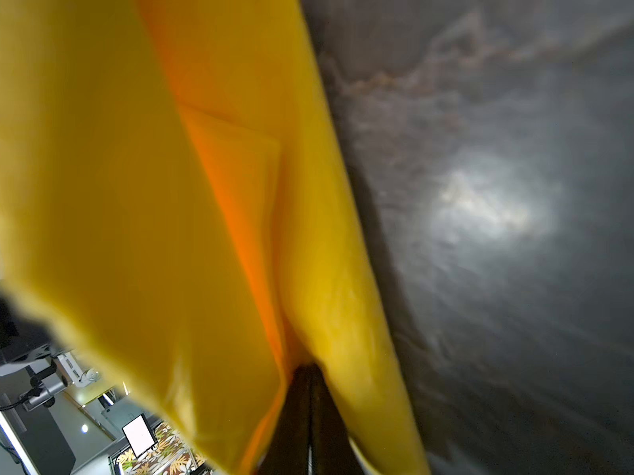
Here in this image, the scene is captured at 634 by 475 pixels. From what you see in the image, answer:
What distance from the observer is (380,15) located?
0.138 feet

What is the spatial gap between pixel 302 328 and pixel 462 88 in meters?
0.070

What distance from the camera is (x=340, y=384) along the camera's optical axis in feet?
0.258

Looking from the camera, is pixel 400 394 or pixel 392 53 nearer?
pixel 392 53

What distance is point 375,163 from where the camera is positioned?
0.052 m

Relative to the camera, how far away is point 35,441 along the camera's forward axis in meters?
0.617

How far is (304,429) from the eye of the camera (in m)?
0.067

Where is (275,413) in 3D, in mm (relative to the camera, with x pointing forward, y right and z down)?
(90, -14, 55)

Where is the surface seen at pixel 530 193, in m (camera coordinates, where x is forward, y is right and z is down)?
(0.039, 0.030, -0.006)

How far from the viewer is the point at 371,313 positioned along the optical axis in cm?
7.0

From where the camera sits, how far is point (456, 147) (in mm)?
42

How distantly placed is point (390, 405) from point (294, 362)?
33 millimetres

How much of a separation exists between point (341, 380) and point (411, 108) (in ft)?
0.225

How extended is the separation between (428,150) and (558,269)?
0.082 ft

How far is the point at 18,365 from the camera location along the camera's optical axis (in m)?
0.237

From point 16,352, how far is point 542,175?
37.0 centimetres

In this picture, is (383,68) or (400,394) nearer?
(383,68)

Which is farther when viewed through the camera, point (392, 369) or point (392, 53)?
point (392, 369)

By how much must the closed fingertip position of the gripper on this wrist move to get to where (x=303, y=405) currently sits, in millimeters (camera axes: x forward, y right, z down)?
(-22, 0, -4)

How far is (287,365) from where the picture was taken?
0.092 meters

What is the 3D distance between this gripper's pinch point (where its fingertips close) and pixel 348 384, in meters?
0.024

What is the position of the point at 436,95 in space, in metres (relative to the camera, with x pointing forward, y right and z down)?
(0.041, 0.018, -0.021)
